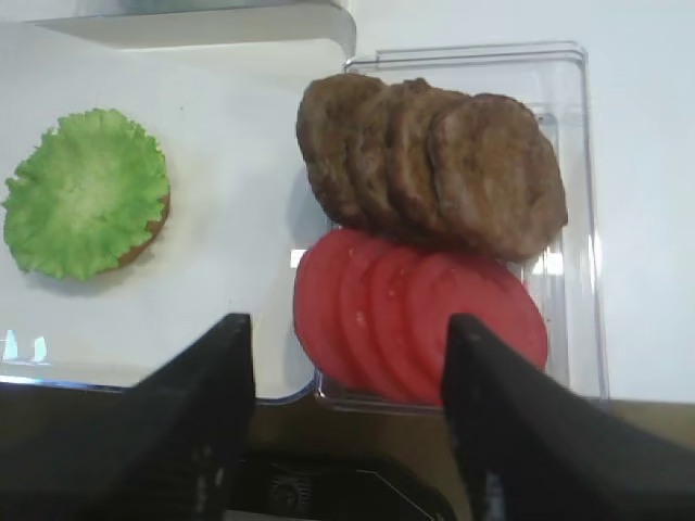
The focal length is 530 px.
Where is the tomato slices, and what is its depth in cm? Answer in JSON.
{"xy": [418, 327], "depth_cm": 25.2}
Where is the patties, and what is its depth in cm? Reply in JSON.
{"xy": [439, 166], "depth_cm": 25.8}
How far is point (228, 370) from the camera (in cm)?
10.0
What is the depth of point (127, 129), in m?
0.350
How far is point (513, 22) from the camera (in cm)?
34.8
